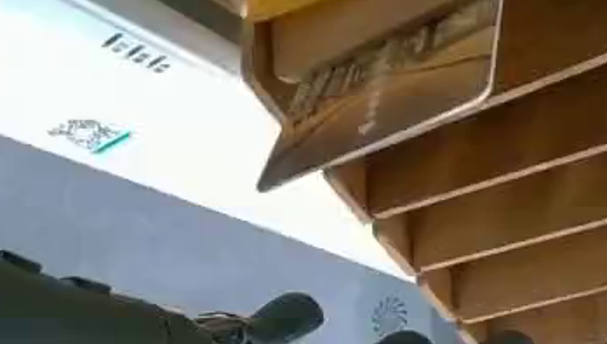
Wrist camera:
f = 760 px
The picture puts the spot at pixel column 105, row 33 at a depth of 0.231 metres.
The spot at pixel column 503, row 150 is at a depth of 0.193 metres.
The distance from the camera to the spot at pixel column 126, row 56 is 0.240 metres.
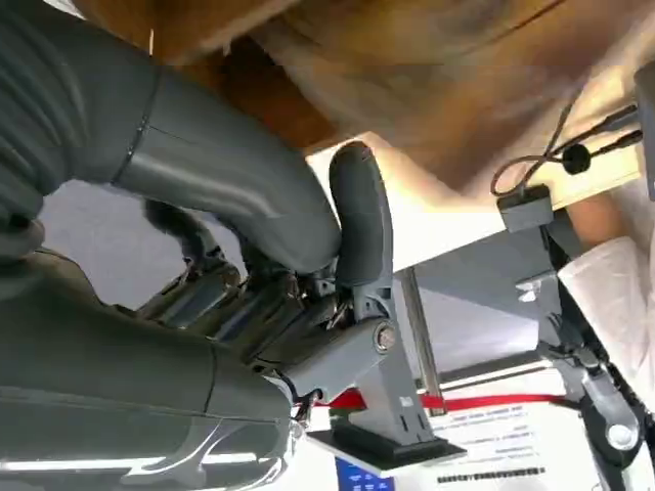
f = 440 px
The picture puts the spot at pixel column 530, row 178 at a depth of 0.414 metres.
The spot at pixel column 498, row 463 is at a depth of 6.964 metres.
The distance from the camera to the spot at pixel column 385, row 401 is 1.330 metres.
